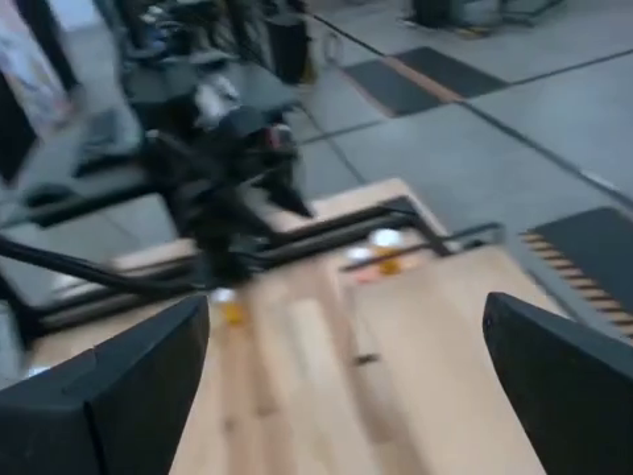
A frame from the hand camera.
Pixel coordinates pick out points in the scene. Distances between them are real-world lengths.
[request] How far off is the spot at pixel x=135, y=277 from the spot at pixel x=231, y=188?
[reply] About 0.379m
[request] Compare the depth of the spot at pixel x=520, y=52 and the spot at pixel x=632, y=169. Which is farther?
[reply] The spot at pixel x=520, y=52
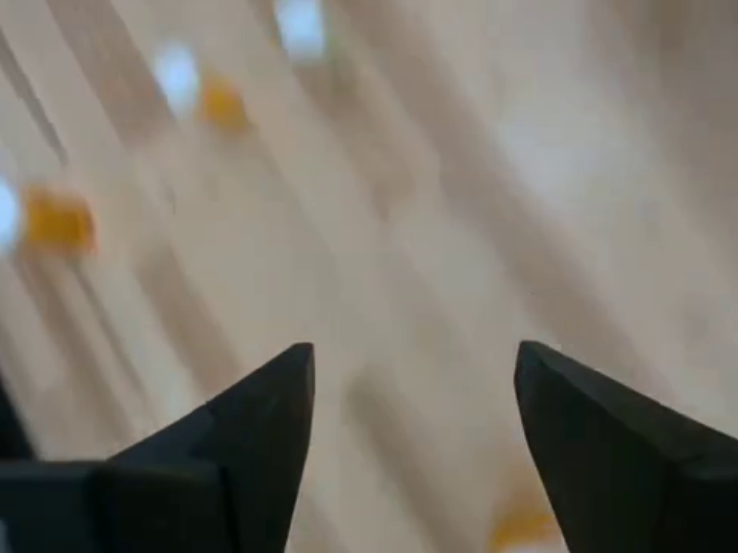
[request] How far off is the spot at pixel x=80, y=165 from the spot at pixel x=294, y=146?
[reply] About 0.170m
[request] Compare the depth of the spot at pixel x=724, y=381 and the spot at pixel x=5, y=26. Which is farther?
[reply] The spot at pixel x=5, y=26
